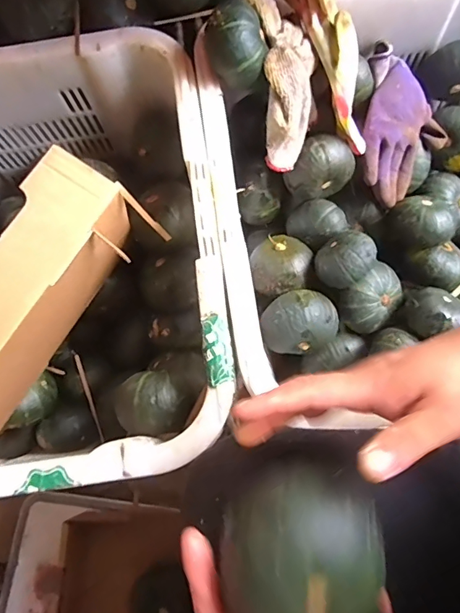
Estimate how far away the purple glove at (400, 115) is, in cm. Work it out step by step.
Edge pixels: (385, 43), (390, 208)
True size ≈ 20.7 cm
Size in the image = √((390 - 385)² + (208 - 43)²) = 165 px
Focal length ≈ 450 px
Distance = focal length × true size / size in the image = 450 × 20.7 / 165 = 56.5 cm
